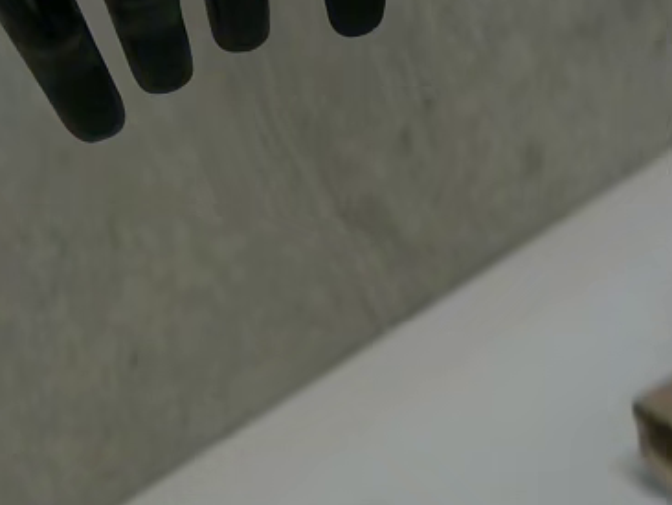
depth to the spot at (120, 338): 604 millimeters
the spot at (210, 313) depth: 627 millimeters
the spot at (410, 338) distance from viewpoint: 631 millimeters
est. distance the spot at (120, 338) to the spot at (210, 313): 77 millimeters
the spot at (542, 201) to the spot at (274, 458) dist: 376 millimeters
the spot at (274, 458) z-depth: 548 millimeters
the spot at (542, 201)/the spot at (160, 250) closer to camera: the spot at (160, 250)
